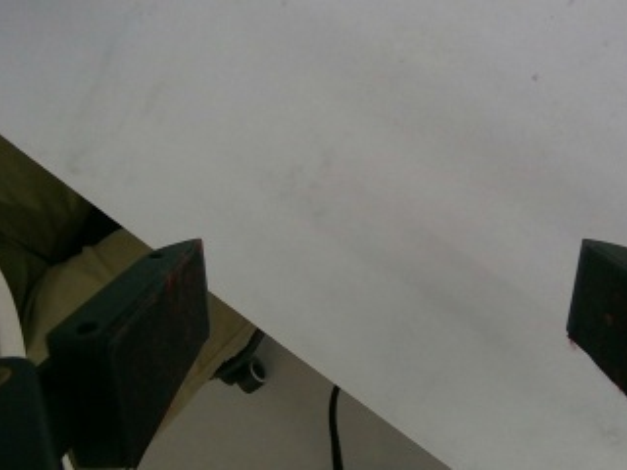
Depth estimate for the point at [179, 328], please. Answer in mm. About 84mm.
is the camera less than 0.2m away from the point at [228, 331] Nope
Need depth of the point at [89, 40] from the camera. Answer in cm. The point at [89, 40] sits about 28.5cm away.
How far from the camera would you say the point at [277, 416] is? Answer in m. That's 0.822m.
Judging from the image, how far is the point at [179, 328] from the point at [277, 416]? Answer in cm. Straight line: 80.9cm.
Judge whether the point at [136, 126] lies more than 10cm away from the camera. Yep
